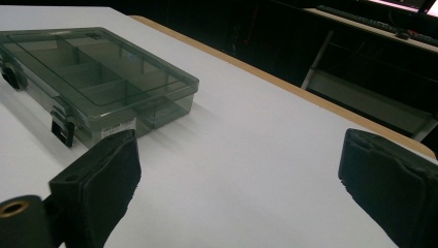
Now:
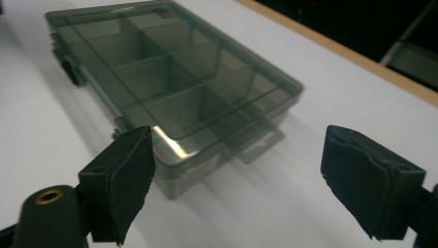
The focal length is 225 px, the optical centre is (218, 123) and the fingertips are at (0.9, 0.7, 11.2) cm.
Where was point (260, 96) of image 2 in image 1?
[164, 85]
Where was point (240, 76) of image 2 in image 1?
[153, 75]
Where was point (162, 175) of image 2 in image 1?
[89, 128]
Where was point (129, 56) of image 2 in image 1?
[66, 62]
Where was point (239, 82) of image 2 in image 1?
[151, 78]
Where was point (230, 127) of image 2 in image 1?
[140, 100]
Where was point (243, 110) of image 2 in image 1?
[150, 92]
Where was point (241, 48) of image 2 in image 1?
[156, 58]
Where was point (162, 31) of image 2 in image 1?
[94, 48]
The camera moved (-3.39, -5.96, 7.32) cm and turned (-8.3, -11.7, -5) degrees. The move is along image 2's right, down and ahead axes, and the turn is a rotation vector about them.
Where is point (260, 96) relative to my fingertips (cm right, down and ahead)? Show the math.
In image 1: (164, 85)
Lens distortion: small
With the camera's turn undone = (164, 85) rotated by (8.3, 11.7, 5) degrees = (215, 49)
Parallax in y = 49 - 96 = -47 px
Pixels from centre = 49 - 123 = -74 px
Depth = (focal length * move down - pixels from centre * move ahead) / parallax = (225 * (-5.96) - (-74) * 7.32) / (-47) = (-1341 - (-541.68)) / (-47) = -799.32 / (-47) = 17.0 cm
Right of the camera = (x - centre x) * depth / focal length = (260 - 218) * 17.0 / 225 = 3.2 cm
Down from the camera = (y - centre y) * depth / focal length = (96 - 123) * 17.0 / 225 = -2.0 cm
From the fingertips = (right, down, depth) - fingertips = (3.2, -2.0, 17.0) - (0.9, 0.7, 11.2) = (2.3, -2.7, 5.8) cm
Is that point where the fingertips would close? no
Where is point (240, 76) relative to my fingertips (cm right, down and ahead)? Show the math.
In image 1: (153, 75)
Lens distortion: small
With the camera's turn undone = (153, 75) rotated by (8.3, 11.7, 5) degrees = (205, 38)
Parallax in y = 38 - 76 = -38 px
Pixels from centre = 38 - 123 = -85 px
Depth = (focal length * move down - pixels from centre * move ahead) / parallax = (225 * (-5.96) - (-85) * 7.32) / (-38) = (-1341 - (-622.2)) / (-38) = -718.8 / (-38) = 18.9 cm
Right of the camera = (x - centre x) * depth / focal length = (240 - 218) * 18.9 / 225 = 1.8 cm
Down from the camera = (y - centre y) * depth / focal length = (76 - 123) * 18.9 / 225 = -3.9 cm
From the fingertips = (right, down, depth) - fingertips = (1.8, -3.9, 18.9) - (0.9, 0.7, 11.2) = (0.9, -4.6, 7.7) cm
Is that point where the fingertips would close? no
